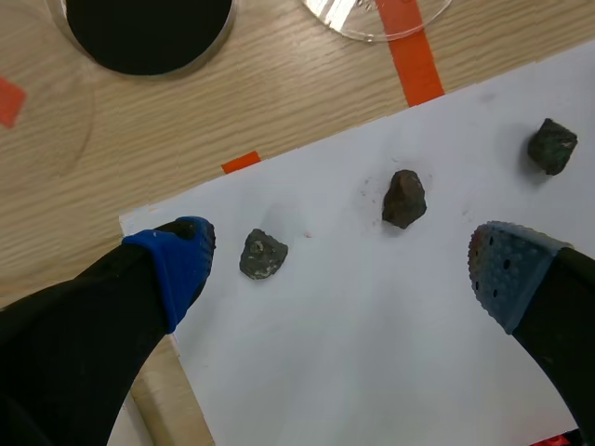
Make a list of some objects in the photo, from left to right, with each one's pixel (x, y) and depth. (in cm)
- orange tape strip: [12, 98]; 18.1 cm
- clear petri dish: [46, 108]; 18.3 cm
- black round dish: [133, 37]; 17.8 cm
- orange tape strip: [251, 158]; 19.1 cm
- dark green rock: [262, 255]; 17.8 cm
- white paper sheet: [316, 321]; 20.3 cm
- dark green rock: [404, 203]; 17.9 cm
- orange tape strip: [412, 55]; 18.8 cm
- dark green rock: [552, 147]; 18.0 cm

